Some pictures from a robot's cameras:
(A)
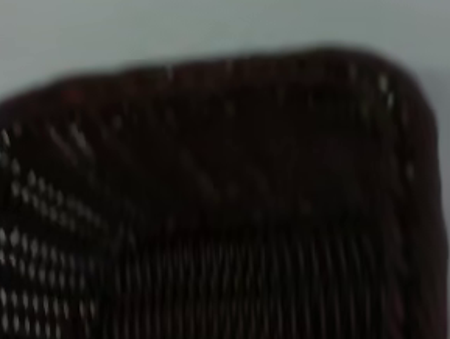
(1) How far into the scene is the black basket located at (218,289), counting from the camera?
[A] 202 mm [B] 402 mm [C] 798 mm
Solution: B
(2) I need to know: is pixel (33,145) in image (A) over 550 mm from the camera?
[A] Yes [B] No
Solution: B
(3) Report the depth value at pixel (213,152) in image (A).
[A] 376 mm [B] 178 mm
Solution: A
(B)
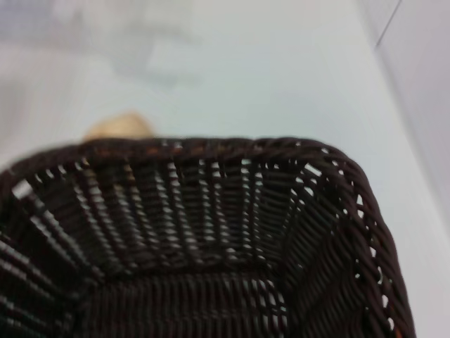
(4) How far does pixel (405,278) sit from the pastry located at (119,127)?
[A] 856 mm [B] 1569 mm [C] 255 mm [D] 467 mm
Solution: C
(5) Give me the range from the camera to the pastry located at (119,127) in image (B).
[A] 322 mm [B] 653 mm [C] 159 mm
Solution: A
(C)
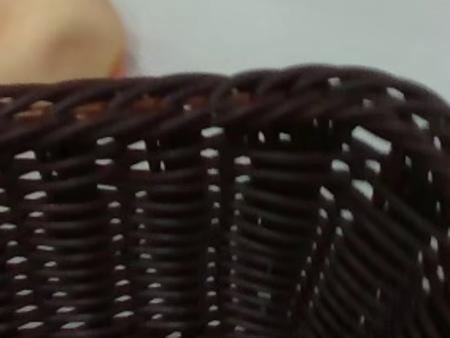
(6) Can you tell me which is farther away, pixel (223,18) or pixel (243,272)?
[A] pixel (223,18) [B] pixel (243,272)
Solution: A
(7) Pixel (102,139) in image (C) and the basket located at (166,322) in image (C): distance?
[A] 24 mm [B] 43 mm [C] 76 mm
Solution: C
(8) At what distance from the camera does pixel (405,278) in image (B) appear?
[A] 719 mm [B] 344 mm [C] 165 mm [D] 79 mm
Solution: B
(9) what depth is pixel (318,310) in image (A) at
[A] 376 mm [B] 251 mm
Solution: A
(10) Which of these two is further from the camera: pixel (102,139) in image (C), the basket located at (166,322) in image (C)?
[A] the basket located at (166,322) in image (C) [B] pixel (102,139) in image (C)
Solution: A
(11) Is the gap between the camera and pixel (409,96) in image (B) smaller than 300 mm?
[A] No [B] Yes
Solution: A
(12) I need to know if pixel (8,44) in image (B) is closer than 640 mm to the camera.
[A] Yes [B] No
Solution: A
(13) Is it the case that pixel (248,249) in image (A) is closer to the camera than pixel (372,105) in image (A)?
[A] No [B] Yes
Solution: A
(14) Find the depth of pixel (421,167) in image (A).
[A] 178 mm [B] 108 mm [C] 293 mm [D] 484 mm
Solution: C
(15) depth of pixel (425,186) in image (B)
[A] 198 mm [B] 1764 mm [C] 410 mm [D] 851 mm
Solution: C
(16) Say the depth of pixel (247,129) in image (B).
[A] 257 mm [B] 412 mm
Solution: B
